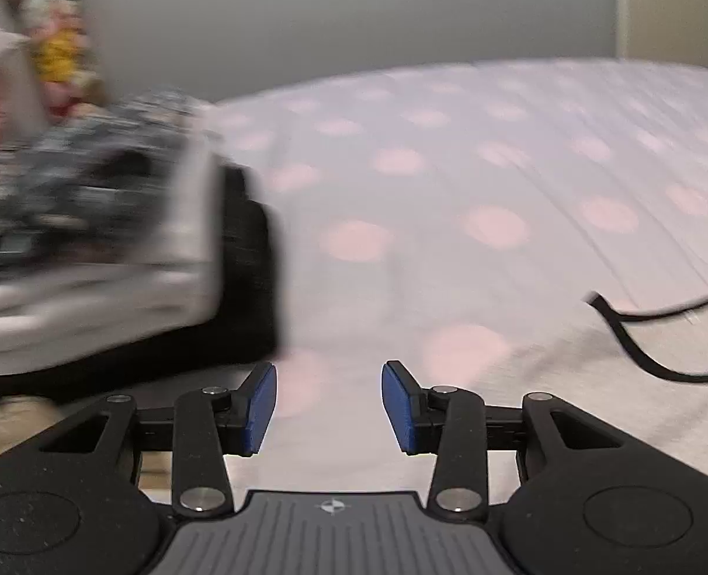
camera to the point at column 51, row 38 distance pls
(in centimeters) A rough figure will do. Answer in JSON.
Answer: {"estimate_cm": 118}
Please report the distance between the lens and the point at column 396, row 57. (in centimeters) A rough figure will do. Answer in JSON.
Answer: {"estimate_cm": 156}
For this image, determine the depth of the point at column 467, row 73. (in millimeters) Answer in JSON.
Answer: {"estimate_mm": 867}
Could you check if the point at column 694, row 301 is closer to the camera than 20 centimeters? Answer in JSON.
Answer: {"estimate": false}
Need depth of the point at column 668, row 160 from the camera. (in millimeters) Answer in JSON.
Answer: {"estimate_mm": 508}
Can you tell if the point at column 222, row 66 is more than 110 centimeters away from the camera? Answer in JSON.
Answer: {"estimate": true}
